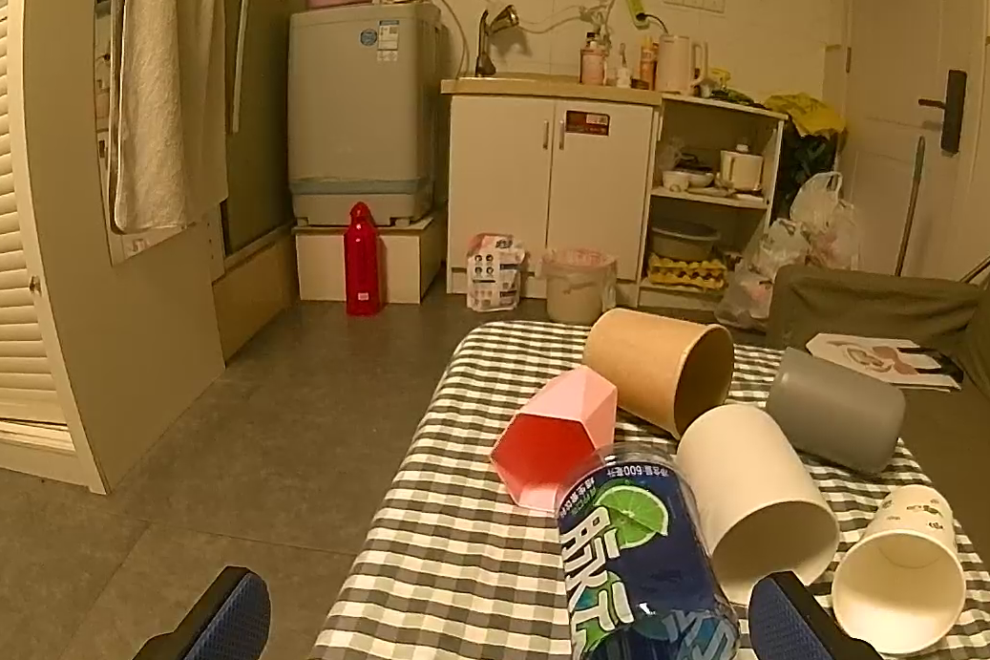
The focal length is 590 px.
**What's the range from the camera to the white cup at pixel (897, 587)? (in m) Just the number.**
0.249

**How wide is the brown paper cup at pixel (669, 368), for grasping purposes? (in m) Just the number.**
0.073

